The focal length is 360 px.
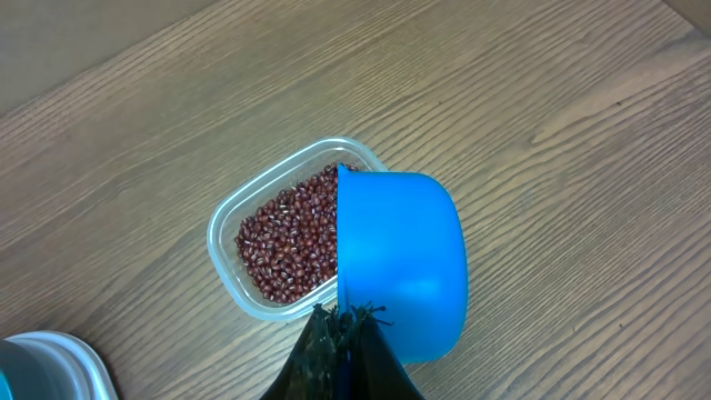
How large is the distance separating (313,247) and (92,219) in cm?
25.2

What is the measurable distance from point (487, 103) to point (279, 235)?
268 mm

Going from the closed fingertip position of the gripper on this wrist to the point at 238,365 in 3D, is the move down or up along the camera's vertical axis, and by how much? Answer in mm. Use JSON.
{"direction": "down", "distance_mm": 119}

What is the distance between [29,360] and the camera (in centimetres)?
26.8

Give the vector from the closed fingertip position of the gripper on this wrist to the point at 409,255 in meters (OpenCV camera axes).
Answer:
(0.016, -0.019, 0.006)

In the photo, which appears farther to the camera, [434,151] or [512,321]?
[434,151]

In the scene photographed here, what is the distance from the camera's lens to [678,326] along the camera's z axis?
0.327m

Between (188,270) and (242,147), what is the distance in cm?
14.1

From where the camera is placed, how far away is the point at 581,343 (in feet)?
1.069

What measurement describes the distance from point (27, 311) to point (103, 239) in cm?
9.5

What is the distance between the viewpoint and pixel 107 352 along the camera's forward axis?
13.30 inches

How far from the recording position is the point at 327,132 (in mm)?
398

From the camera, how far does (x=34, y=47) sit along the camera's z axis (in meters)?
0.386

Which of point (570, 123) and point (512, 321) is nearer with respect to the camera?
point (512, 321)

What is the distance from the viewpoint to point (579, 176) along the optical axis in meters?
0.373

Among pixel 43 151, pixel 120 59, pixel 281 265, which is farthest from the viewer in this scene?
pixel 120 59

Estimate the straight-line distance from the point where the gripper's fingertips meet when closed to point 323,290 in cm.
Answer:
18.9

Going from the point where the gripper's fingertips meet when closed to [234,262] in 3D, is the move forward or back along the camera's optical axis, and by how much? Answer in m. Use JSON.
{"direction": "forward", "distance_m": 0.209}

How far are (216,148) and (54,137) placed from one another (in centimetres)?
19.1

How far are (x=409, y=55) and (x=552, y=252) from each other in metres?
0.267

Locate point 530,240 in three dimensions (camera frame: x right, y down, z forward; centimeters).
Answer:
(17.6, 4.2, 35.5)

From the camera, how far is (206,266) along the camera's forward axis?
0.359 meters

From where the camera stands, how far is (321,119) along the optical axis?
1.321ft

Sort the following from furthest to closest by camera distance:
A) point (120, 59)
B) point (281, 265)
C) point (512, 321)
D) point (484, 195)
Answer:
point (120, 59) → point (484, 195) → point (512, 321) → point (281, 265)

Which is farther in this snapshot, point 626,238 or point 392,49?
point 392,49

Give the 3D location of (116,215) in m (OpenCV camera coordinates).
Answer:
(-0.250, 0.018, 0.378)

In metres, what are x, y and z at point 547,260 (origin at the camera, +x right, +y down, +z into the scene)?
(0.189, 0.061, 0.349)
